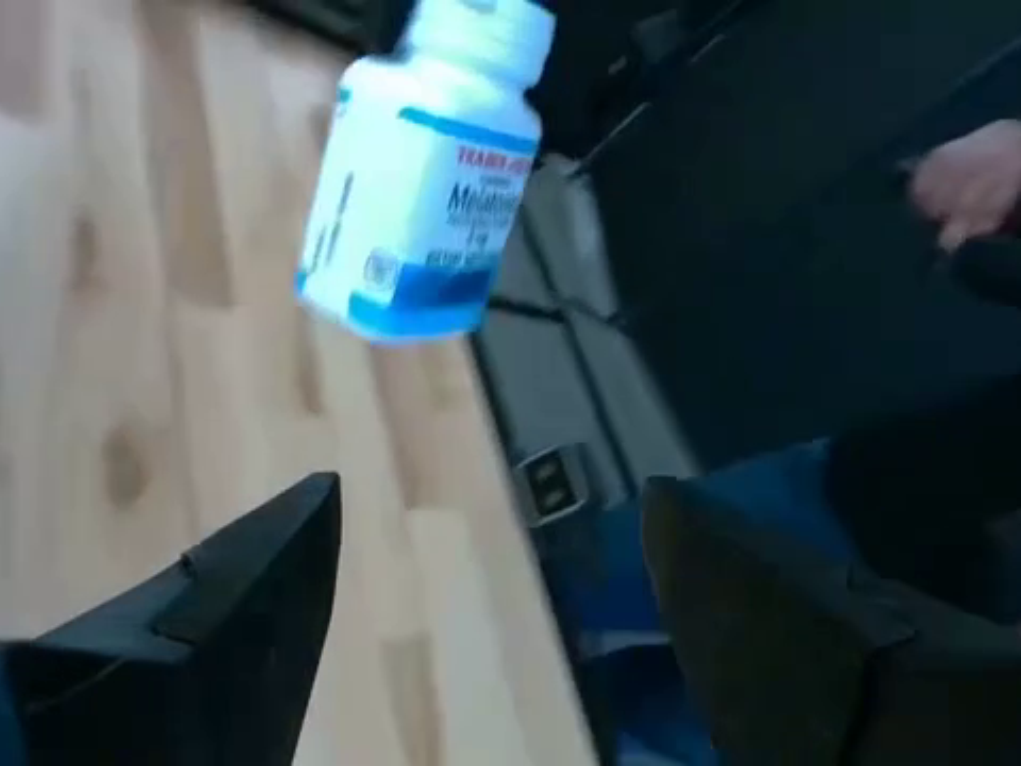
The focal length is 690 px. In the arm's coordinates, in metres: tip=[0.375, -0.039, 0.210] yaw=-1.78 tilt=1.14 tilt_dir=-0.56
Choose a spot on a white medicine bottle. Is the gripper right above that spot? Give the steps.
White medicine bottle: pixel (434, 130)
Going straight down, the gripper lands at: (101, 747)
Error right in the picture ≈ -0.015 m, ignoring height (the point only appears right of the landing spot because of the viewpoint)
Error up in the picture ≈ 0.094 m
Picture right, in the arm's axes = (cos(yaw), sin(yaw)) = (cos(-1.78), sin(-1.78)) = (-0.208, -0.978)
Picture up, in the arm's axes = (-sin(yaw), cos(yaw)) = (0.978, -0.208)
Move = error right × picture right + error up × picture up = -0.015 × (-0.208, -0.978) + 0.094 × (0.978, -0.208) = (0.095, -0.005) m
New position = tip + move = (0.375, -0.039) + (0.095, -0.005) = (0.470, -0.044) m
Distance to move = √(0.095² + (-0.005)²) = 0.095 m
Lined up (within 0.02 m)? 0.095 ≥ 0.02, so no
